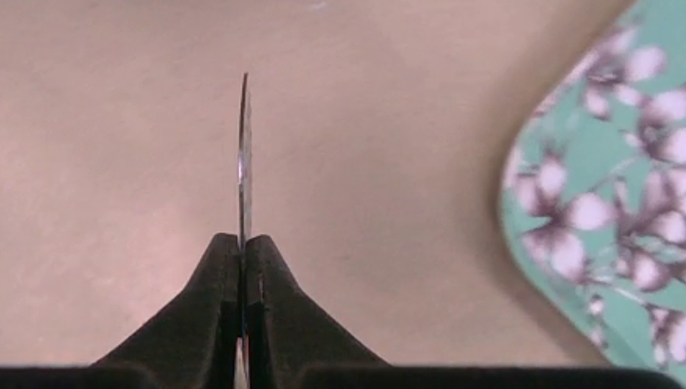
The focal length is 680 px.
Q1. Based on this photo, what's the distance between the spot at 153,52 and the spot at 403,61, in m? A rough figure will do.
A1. 0.08

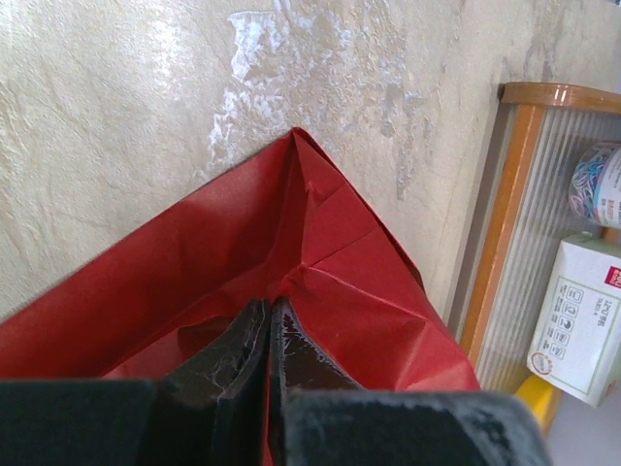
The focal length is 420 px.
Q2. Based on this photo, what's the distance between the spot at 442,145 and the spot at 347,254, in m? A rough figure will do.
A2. 0.10

